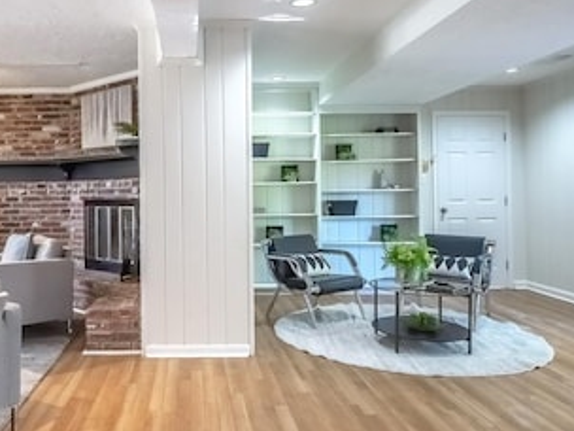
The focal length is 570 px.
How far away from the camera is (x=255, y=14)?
4.02m

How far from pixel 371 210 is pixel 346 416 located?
4.31 metres

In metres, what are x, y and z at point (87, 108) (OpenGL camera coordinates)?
(-2.25, 1.20, -6.10)

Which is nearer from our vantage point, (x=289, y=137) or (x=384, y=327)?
(x=384, y=327)

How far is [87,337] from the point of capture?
426cm

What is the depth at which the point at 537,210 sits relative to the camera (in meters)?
7.11

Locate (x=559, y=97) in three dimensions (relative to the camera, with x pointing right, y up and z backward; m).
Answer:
(2.88, 1.30, -6.62)

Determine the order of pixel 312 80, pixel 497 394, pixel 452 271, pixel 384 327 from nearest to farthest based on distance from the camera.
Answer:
pixel 497 394 < pixel 384 327 < pixel 452 271 < pixel 312 80

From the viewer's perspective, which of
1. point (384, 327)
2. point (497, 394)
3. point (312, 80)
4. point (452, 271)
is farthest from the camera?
point (312, 80)

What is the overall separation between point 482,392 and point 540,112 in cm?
424

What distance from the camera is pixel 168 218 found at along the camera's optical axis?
4.20 meters

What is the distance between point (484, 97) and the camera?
723cm

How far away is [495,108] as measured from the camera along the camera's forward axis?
7243mm

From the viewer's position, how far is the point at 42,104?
627 cm

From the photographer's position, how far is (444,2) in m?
3.51

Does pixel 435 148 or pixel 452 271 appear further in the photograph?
pixel 435 148

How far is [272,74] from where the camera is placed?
248 inches

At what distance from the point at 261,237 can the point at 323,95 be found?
1837mm

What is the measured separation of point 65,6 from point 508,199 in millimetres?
5646

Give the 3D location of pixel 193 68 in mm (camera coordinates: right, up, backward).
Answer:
(-716, 1110, -4185)

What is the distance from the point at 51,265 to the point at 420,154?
4.52 m

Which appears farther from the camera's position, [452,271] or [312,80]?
[312,80]

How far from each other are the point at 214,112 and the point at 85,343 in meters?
2.08
